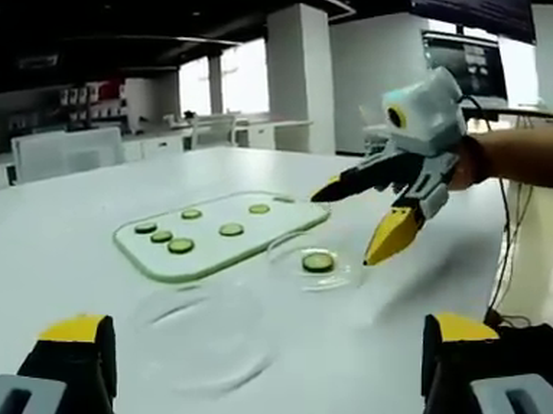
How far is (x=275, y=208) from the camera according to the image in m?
0.484

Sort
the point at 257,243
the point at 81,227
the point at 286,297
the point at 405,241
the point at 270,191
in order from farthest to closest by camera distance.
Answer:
the point at 270,191, the point at 81,227, the point at 257,243, the point at 286,297, the point at 405,241

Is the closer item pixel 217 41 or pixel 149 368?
pixel 149 368

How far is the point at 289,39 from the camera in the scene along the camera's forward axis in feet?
13.745

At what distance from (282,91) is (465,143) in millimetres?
4619

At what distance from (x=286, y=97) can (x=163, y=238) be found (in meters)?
4.519

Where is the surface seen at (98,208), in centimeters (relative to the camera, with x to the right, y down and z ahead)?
(-34.6, 1.1, 52.8)

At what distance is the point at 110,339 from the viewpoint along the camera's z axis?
9.3cm

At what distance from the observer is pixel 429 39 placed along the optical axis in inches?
31.28

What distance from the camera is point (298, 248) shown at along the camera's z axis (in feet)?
1.169

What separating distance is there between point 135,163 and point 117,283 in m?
0.904

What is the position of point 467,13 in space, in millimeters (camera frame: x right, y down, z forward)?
(600, -570, 663)

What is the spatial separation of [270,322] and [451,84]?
267 mm

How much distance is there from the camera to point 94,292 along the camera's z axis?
26.1cm

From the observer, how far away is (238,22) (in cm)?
455.8

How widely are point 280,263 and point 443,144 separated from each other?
208 millimetres

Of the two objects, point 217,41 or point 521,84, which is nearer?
point 521,84

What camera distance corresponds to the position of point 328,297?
0.848ft

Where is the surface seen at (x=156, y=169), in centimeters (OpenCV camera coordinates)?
(-38.5, -11.5, 92.6)

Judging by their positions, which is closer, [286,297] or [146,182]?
[286,297]

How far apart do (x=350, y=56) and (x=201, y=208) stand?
516.0cm

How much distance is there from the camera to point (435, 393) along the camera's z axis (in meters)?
0.069

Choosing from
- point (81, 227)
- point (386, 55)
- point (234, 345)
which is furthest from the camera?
point (386, 55)
